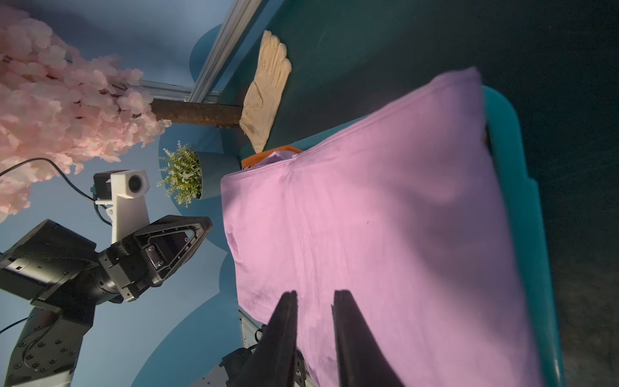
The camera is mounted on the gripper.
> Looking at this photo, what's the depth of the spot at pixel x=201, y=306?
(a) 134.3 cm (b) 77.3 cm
b
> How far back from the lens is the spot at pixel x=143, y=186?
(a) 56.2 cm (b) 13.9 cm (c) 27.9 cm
c
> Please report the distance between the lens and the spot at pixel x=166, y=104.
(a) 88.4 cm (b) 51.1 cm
b
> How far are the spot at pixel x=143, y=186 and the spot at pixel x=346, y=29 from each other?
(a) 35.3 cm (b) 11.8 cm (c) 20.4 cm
a
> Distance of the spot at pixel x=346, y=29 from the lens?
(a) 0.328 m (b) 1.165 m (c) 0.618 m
a
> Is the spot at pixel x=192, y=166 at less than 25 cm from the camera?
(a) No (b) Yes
a
